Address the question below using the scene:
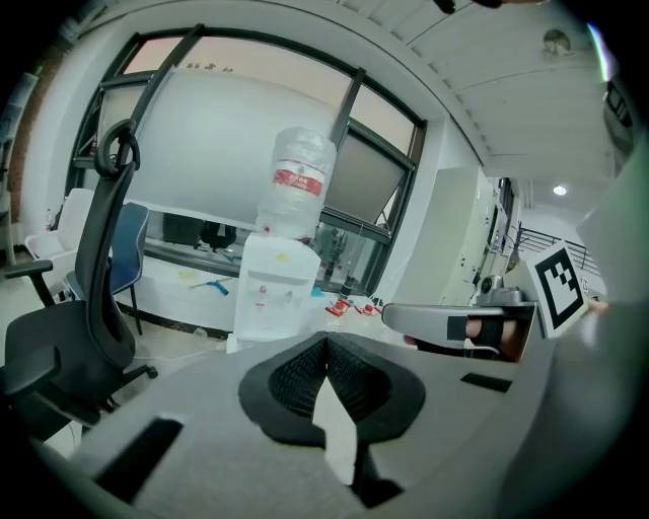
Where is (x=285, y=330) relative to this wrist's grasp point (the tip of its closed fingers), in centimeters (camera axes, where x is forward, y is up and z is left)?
(57.6, -31.3, 19.7)

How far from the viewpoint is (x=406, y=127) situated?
4.231 ft

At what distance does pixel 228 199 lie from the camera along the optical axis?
0.997m

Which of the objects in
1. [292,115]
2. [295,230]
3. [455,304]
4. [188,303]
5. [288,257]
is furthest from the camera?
[455,304]

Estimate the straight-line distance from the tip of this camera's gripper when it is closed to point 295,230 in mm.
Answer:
554

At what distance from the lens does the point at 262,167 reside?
3.281 feet

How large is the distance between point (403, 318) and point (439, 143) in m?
1.908

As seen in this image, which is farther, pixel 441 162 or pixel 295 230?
pixel 441 162

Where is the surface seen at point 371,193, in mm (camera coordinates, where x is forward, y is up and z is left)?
(1406, 617, -463)

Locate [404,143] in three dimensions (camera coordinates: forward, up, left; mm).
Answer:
(1339, 1232, -870)

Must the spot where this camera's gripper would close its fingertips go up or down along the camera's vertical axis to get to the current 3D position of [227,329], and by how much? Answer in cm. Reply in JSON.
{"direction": "down", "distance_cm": 47.1}

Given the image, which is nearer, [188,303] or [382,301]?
[188,303]

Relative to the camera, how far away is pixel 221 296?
849 millimetres

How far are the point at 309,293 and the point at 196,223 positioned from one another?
4.439 feet

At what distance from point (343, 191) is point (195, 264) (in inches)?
54.18

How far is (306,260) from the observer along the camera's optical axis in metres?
0.590

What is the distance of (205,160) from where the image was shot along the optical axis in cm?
84.7

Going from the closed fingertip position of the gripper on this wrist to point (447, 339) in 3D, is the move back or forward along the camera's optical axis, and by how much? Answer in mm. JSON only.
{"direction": "back", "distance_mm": 18}

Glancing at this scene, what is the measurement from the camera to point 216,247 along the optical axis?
134.9 centimetres

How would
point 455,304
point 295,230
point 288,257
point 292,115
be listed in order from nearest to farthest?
1. point 288,257
2. point 295,230
3. point 292,115
4. point 455,304

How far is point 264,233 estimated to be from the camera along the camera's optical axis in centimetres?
58.5

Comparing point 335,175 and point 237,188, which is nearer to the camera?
point 237,188

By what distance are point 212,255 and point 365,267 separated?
1638 millimetres

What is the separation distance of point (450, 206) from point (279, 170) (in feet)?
4.239

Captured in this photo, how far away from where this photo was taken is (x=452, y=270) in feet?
3.014

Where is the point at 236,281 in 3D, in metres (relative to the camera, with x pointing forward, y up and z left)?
(1.057, -0.194, 0.663)

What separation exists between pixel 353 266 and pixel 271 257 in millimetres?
1343
